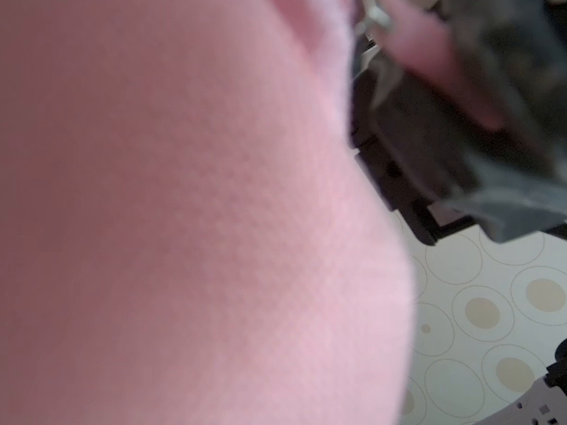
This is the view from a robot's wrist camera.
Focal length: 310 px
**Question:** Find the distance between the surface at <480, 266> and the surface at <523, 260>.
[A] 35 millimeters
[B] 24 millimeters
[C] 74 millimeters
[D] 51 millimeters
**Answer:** C

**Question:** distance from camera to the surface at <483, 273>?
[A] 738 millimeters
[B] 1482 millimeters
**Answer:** A

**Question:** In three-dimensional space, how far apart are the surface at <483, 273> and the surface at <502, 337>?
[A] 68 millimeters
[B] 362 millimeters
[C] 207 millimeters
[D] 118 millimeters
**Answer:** D

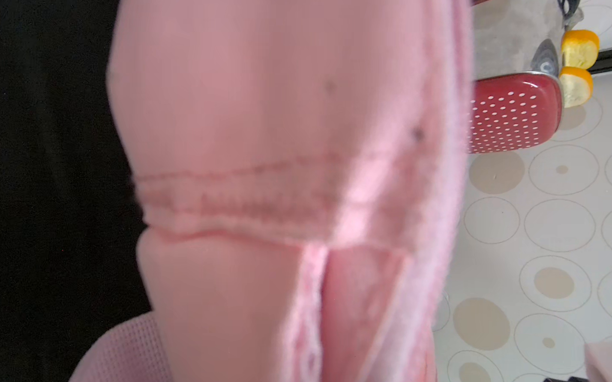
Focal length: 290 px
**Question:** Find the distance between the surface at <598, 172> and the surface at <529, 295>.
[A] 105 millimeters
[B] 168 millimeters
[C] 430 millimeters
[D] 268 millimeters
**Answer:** D

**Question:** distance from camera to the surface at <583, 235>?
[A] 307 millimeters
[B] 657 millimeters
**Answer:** B

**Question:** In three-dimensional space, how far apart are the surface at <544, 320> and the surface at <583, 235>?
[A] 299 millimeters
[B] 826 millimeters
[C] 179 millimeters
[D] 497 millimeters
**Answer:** C

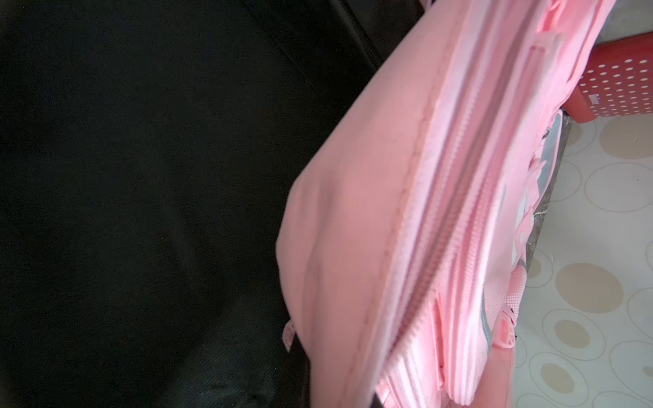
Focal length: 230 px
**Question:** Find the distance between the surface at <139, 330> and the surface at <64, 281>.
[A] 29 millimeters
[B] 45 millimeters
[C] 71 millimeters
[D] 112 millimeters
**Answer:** A

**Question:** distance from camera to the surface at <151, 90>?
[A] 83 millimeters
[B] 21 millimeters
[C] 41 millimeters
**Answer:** A

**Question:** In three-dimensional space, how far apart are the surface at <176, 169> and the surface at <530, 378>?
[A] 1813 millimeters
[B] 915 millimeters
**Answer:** B

